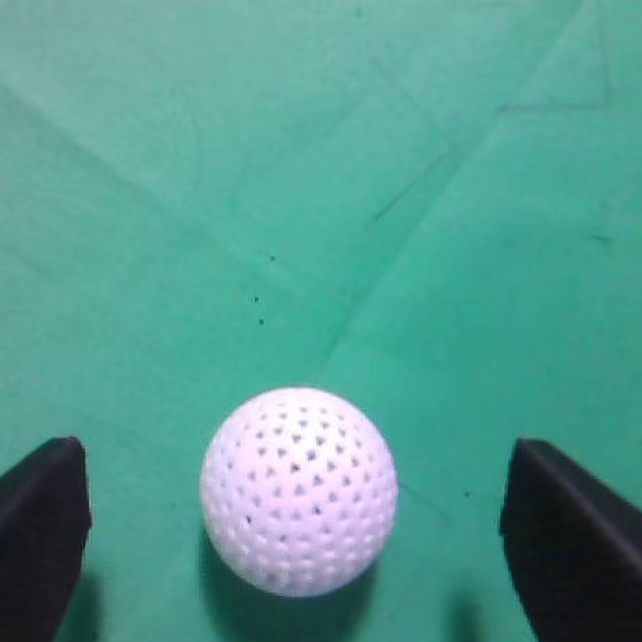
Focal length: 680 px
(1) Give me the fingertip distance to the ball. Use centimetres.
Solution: 0.3cm
